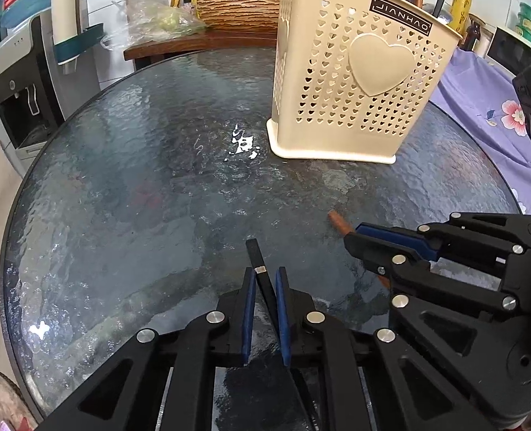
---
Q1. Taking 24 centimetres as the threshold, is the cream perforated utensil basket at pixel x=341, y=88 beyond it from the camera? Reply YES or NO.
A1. NO

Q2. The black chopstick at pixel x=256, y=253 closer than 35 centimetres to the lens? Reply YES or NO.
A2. YES

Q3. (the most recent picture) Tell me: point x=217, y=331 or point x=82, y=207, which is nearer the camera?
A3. Point x=217, y=331

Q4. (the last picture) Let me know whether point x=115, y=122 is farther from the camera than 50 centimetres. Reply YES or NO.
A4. NO

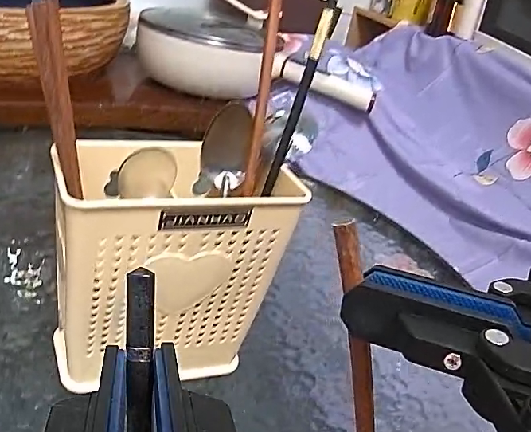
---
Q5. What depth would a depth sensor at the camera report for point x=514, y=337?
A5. 11.7 centimetres

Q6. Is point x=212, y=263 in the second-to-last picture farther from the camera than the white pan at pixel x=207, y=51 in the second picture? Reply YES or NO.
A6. NO

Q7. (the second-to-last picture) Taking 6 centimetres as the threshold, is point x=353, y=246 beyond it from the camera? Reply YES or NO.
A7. YES

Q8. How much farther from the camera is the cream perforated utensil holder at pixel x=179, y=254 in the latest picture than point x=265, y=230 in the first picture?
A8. 11.4 centimetres

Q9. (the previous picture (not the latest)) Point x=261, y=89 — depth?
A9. 28.0 centimetres

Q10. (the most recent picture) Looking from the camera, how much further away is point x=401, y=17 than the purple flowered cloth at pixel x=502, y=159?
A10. 34.3 centimetres

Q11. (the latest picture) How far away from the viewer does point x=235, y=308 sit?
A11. 32.0 centimetres

